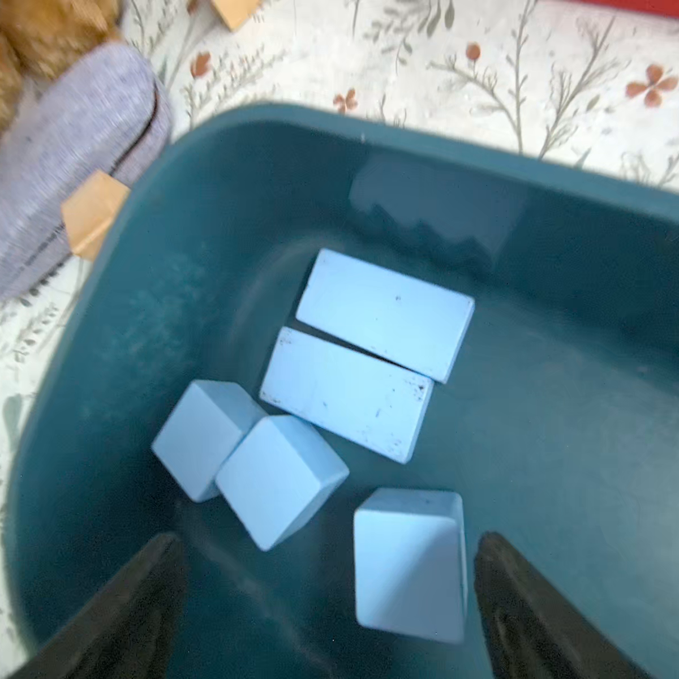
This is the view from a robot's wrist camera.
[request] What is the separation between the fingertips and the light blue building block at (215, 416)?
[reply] approximately 2.3 in
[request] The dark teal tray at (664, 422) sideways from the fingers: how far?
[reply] right: 3.7 in
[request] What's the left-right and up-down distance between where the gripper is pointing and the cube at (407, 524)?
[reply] right: 0.7 in, then up: 0.1 in
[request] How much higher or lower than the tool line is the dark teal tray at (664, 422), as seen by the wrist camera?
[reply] up: 0.7 in
